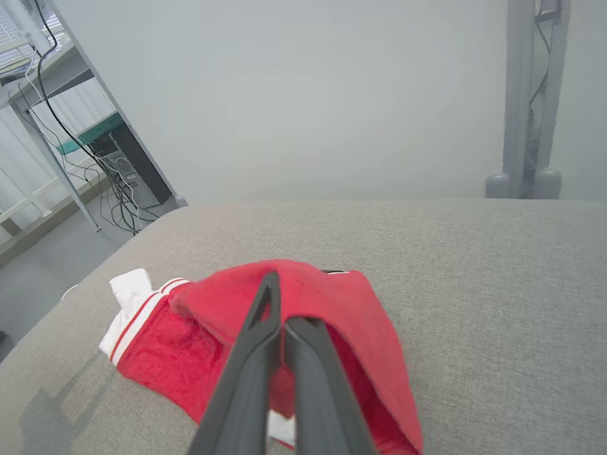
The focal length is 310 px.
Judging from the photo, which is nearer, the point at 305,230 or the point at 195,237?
the point at 305,230

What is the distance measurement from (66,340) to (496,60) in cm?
76.7

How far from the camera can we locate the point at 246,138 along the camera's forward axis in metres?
0.82

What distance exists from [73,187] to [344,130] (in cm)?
165.2

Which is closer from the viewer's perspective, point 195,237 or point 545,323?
point 545,323

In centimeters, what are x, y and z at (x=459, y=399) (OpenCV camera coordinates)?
(10.2, 11.3, 20.1)

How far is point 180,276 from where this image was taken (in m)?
0.42

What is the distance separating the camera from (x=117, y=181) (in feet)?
5.41

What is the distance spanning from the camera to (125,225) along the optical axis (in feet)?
6.05

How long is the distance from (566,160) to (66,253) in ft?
7.42

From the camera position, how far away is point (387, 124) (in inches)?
25.43

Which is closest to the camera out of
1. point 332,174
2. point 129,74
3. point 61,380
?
point 61,380

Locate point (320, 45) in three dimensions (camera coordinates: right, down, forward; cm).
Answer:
(2.9, -33.6, 60.5)

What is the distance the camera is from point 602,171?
54.1 centimetres

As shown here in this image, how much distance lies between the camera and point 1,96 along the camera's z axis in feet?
4.11

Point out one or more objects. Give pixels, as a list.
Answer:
- red fabric (344, 309)

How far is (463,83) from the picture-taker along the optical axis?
1.803 feet

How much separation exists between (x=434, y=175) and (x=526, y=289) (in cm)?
45.2
